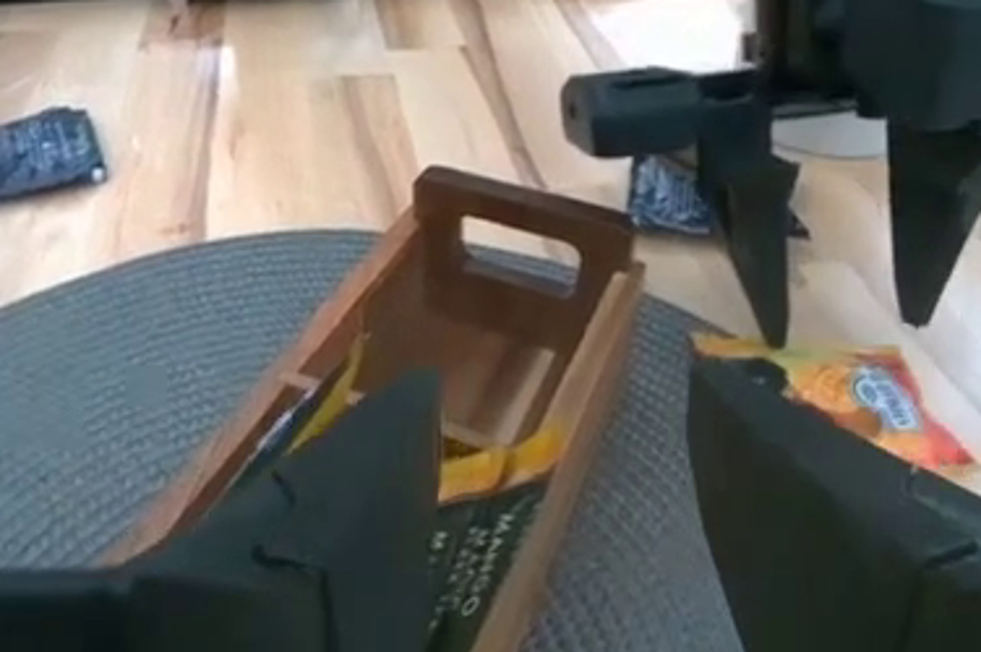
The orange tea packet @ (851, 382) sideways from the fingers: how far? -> Just about 4.2 inches to the right.
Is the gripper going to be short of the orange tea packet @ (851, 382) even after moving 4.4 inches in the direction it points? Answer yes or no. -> yes
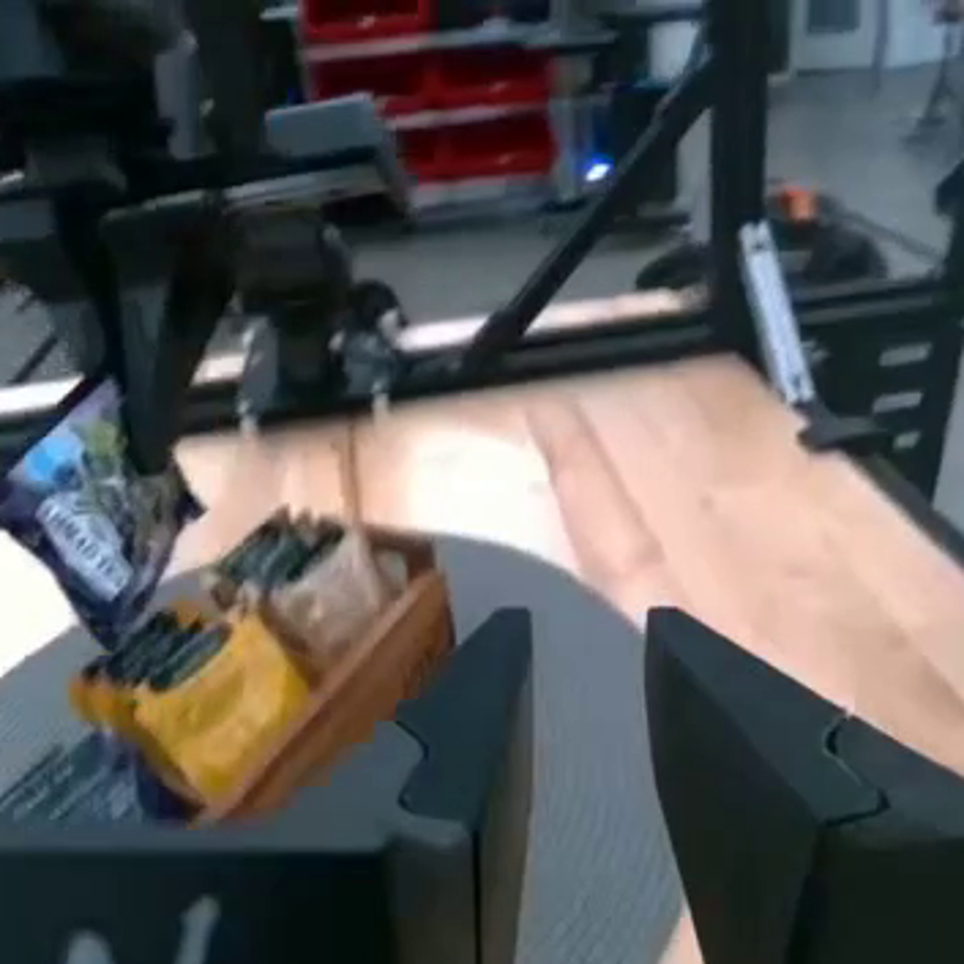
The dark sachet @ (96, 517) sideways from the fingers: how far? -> Just about 5.0 inches to the left.
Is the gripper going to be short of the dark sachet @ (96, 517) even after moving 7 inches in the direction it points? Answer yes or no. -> no
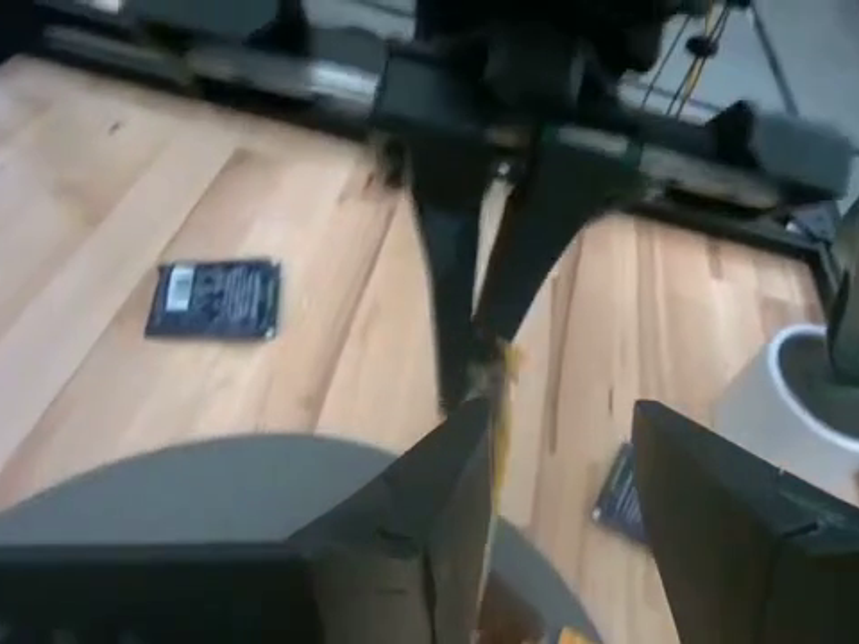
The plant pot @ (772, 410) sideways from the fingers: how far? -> Just about 5.8 inches to the right.
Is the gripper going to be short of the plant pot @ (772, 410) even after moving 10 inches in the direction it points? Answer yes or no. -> no
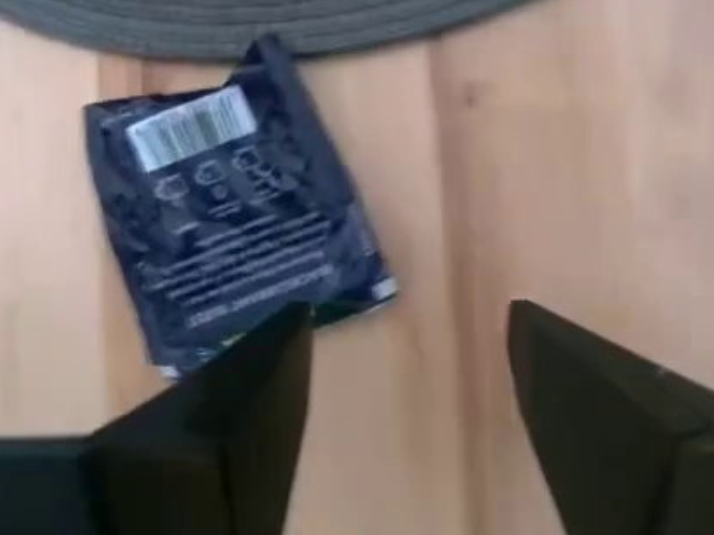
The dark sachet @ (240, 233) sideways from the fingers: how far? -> Just about 1.6 inches to the left.
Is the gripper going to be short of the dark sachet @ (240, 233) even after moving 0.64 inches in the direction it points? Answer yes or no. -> yes
